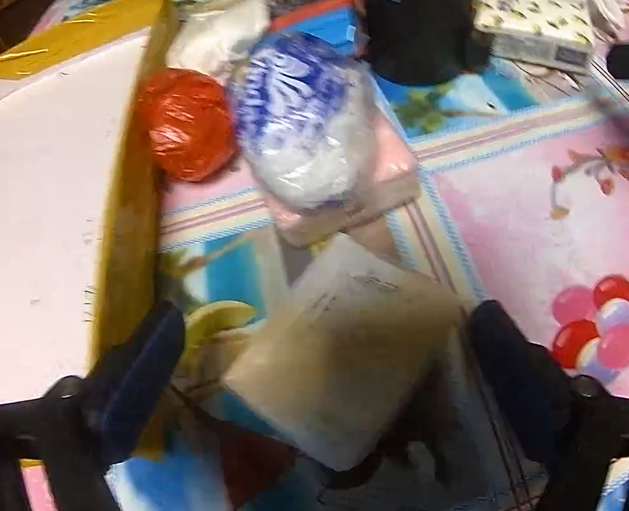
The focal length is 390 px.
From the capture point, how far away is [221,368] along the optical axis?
0.446 feet

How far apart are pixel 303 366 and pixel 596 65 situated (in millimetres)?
234

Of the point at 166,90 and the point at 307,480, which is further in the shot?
the point at 166,90

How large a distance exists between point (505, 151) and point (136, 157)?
0.162 meters

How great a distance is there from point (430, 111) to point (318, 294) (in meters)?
0.112

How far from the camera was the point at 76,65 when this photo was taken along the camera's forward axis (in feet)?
0.883

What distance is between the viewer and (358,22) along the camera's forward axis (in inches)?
6.76

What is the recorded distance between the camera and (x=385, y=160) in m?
0.133

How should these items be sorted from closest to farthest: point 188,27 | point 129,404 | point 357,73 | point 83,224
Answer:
1. point 129,404
2. point 357,73
3. point 83,224
4. point 188,27

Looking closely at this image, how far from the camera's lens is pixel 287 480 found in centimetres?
11.4

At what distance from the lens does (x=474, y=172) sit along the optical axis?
0.507 ft

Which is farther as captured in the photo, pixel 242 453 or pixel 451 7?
pixel 451 7

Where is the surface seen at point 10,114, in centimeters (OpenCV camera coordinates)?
(-27.5, -11.2, 25.6)

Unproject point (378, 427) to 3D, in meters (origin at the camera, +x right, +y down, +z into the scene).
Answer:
(0.017, 0.049, 0.102)

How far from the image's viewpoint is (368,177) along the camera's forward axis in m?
0.129

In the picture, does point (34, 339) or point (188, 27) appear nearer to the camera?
point (34, 339)

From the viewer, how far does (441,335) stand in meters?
0.111

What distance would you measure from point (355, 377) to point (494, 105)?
14.7 centimetres

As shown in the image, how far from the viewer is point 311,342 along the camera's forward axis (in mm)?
114

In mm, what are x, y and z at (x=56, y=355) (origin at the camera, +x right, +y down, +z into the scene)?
(-115, 49, 145)

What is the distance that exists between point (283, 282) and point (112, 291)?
0.206ft

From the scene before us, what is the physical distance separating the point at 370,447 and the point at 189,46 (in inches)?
8.22

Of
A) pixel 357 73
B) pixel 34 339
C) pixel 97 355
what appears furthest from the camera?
pixel 34 339
